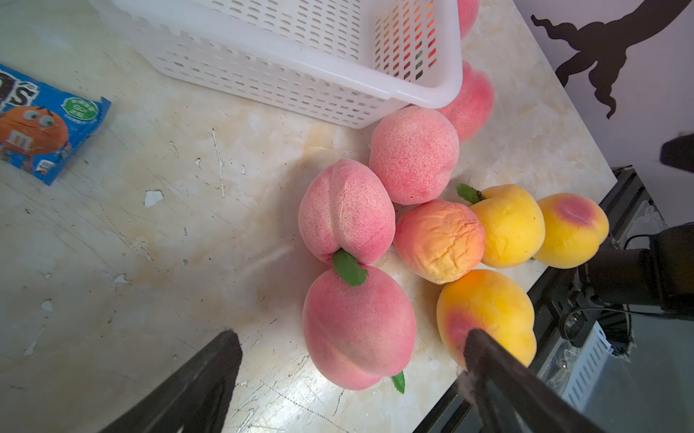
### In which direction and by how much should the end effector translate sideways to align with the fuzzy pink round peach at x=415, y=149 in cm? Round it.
right by 5

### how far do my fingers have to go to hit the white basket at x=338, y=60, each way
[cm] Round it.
left by 1; up by 10; forward by 10

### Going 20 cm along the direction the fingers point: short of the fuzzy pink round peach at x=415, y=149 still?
no

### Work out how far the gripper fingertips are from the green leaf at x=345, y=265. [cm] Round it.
6

